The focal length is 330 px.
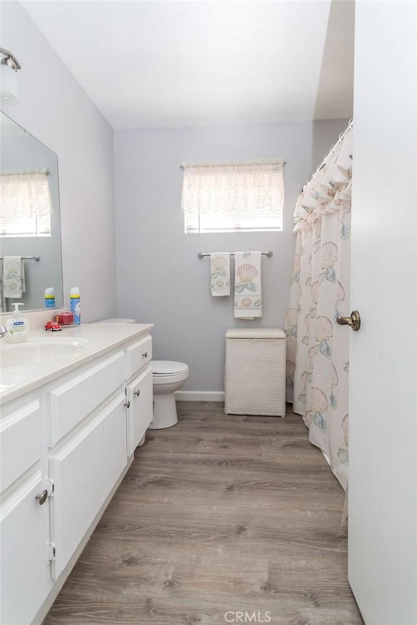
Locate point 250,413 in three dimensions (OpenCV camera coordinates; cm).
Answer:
(34, 80, 260)

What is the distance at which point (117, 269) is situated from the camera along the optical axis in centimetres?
290

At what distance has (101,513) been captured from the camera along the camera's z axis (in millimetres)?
1414

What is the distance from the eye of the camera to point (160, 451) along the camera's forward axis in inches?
79.1

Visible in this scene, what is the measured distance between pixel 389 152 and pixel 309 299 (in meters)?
1.62

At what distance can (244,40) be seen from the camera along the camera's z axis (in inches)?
71.1

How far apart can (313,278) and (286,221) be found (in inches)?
31.5

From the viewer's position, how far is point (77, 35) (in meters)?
1.77

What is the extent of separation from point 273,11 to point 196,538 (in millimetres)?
2474

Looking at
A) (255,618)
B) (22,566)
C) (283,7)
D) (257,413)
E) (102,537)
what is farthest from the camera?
(257,413)

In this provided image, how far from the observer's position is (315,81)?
7.08 feet

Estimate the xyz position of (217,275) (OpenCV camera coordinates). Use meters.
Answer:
(0.08, -0.31, 2.73)

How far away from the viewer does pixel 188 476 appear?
1.75 metres

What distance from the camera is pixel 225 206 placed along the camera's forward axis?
9.09 feet

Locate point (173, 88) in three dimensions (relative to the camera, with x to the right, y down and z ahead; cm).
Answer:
(-24, -154, 224)

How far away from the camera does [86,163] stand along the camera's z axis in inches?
91.0

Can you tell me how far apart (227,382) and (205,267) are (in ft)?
3.28

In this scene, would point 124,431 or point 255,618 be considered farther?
point 124,431

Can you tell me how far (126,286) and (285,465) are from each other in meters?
1.93

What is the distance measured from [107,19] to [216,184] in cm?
130

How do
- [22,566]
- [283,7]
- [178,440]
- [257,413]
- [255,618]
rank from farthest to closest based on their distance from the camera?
1. [257,413]
2. [178,440]
3. [283,7]
4. [255,618]
5. [22,566]

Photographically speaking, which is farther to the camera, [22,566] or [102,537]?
[102,537]

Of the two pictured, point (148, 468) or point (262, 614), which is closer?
point (262, 614)
